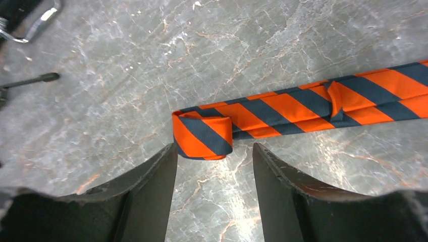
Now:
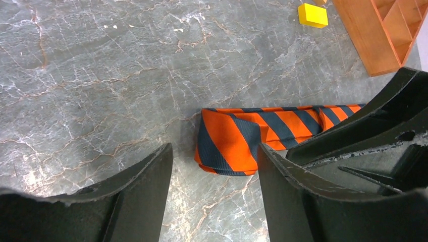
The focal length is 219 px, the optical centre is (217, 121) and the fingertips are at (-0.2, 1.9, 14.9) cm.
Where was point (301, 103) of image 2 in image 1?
[311, 79]
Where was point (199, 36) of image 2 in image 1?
[183, 50]
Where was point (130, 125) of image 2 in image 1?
[145, 125]
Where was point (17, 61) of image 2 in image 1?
[97, 101]
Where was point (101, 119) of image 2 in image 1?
[130, 124]
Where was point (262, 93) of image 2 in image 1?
[250, 81]
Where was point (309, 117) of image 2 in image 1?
[313, 97]
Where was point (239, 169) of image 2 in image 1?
[196, 155]
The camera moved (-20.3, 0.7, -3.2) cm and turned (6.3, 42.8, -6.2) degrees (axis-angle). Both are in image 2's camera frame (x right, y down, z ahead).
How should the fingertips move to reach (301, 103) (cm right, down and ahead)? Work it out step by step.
Same point in image 1: (311, 79)
Lens distortion: small
Without the rotation = (311, 79) rotated by (-6.3, -42.8, 6.2) degrees = (142, 106)
Disparity in x = 142 - 301 = -159 px
Pixels from centre = 142 - 217 = -75 px
Depth = (focal length * move right - pixels from centre * move ahead) / disparity = (219 * (-20.3) - (-75) * (-3.2)) / (-159) = (-4445.7 - 240) / (-159) = -4685.7 / (-159) = 29.5 cm
Right of the camera = (x - centre x) * depth / focal length = (301 - 217) * 29.5 / 219 = 11.3 cm
Down from the camera = (y - centre y) * depth / focal length = (103 - 121) * 29.5 / 219 = -2.4 cm
From the fingertips = (right, down, depth) - fingertips = (11.3, -2.4, 29.5) - (-0.2, 1.9, 14.9) = (11.5, -4.3, 14.6) cm
Between the fingers? no
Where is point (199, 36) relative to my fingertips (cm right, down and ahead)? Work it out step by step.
Same point in image 1: (183, 50)
Lens distortion: small
Without the rotation = (183, 50) rotated by (-6.3, -42.8, 6.2) degrees = (-37, 29)
Disparity in x = -37 - 199 = -236 px
Pixels from centre = -37 - 217 = -254 px
Depth = (focal length * move right - pixels from centre * move ahead) / disparity = (219 * (-20.3) - (-254) * (-3.2)) / (-236) = (-4445.7 - 812.8) / (-236) = -5258.5 / (-236) = 22.3 cm
Right of the camera = (x - centre x) * depth / focal length = (199 - 217) * 22.3 / 219 = -1.8 cm
Down from the camera = (y - centre y) * depth / focal length = (36 - 121) * 22.3 / 219 = -8.7 cm
From the fingertips = (right, down, depth) - fingertips = (-1.8, -8.7, 22.3) - (-0.2, 1.9, 14.9) = (-1.6, -10.6, 7.4) cm
Between the fingers? no
